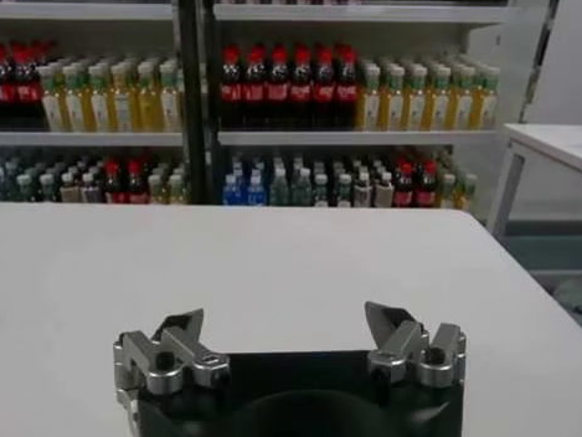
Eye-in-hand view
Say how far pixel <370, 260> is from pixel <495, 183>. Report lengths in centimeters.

116.7 centimeters

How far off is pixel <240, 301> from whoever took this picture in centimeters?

41.4 centimeters

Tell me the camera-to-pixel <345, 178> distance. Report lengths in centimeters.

136.1 centimeters

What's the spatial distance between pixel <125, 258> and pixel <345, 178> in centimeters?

97.6 centimeters

